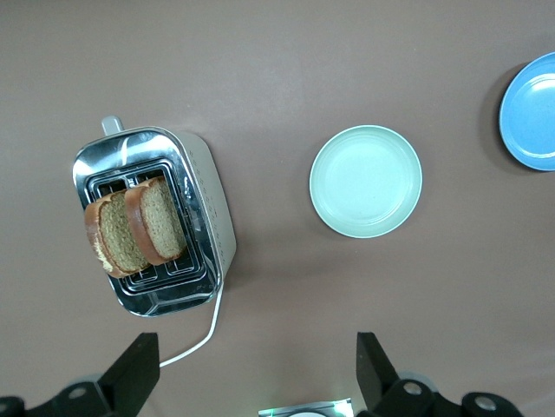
1. Check: the bread slice at (153, 217) lies to the left of the end effector?
A. Yes
B. No
A
2. In the approach direction, what's the distance between the fingertips and the toaster at (122, 160)?
A. 16 inches
B. 10 inches
C. 7 inches
B
3. What would it take, sideways and vertically, for the arm to point at the toaster at (122, 160)?
A. 7 inches to the left, 4 inches down
B. 7 inches to the right, 4 inches down
C. 7 inches to the right, 4 inches up
D. 7 inches to the left, 4 inches up
D
